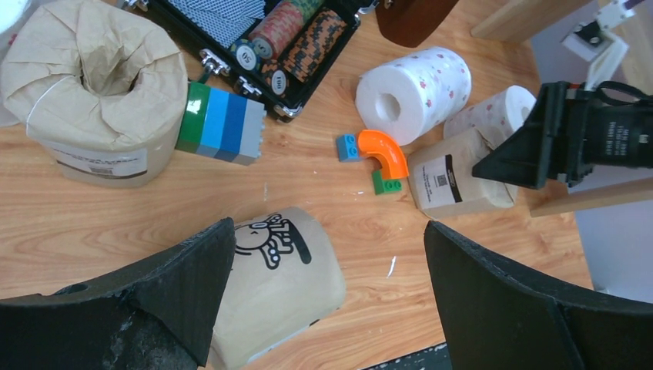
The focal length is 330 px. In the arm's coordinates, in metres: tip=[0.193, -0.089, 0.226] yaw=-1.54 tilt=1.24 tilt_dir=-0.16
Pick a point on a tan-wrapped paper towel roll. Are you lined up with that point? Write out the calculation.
Tan-wrapped paper towel roll: at (94, 89)
Where the gripper would land if lowered vertically: (249, 252)
Offset right in the picture ≈ -0.118 m
Offset up in the picture ≈ 0.105 m
Picture right, in the arm's axes = (cos(yaw), sin(yaw)) = (cos(-1.54), sin(-1.54)) = (0.031, -1.000)
Picture up, in the arm's axes = (-sin(yaw), cos(yaw)) = (1.000, 0.031)
Move = offset right * picture right + offset up * picture up = -0.118 * (0.031, -1.000) + 0.105 * (1.000, 0.031) = (0.101, 0.121) m
Target = tip + move = (0.193, -0.089) + (0.101, 0.121) = (0.294, 0.032) m
Distance to move = sqrt(0.101^2 + 0.121^2) = 0.158 m
Lined up (within 0.02 m)? 0.158 >= 0.02, so no
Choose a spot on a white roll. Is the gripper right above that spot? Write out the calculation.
White roll: at (413, 92)
Where the gripper would land if lowered vertically: (249, 252)
Offset right in the picture ≈ 0.179 m
Offset up in the picture ≈ 0.196 m
Picture right, in the arm's axes = (cos(yaw), sin(yaw)) = (cos(-1.54), sin(-1.54)) = (0.031, -1.000)
Picture up, in the arm's axes = (-sin(yaw), cos(yaw)) = (1.000, 0.031)
Move = offset right * picture right + offset up * picture up = 0.179 * (0.031, -1.000) + 0.196 * (1.000, 0.031) = (0.202, -0.173) m
Target = tip + move = (0.193, -0.089) + (0.202, -0.173) = (0.395, -0.262) m
Distance to move = sqrt(0.202^2 + (-0.173)^2) = 0.266 m
Lined up (within 0.02 m)? 0.266 >= 0.02, so no
